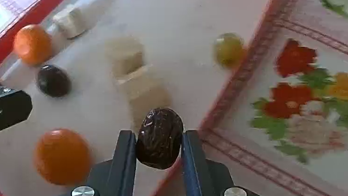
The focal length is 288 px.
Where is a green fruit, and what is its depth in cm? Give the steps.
Position in the image: (227, 49)
Endpoints: (219, 65), (238, 36)
Size in pixels = √((238 - 219)² + (65 - 36)²) = 35 px
Real size ≈ 2.5 cm
Distance from the camera = focal length · real size / size in pixels = 288 · 2.5 / 35 = 20.6 cm
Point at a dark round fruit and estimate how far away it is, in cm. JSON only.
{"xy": [53, 80], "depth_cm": 21.0}
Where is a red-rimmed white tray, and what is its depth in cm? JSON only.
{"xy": [188, 10], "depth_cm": 25.8}
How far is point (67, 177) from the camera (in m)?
0.158
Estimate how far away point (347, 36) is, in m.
0.206
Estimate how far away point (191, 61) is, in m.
0.221
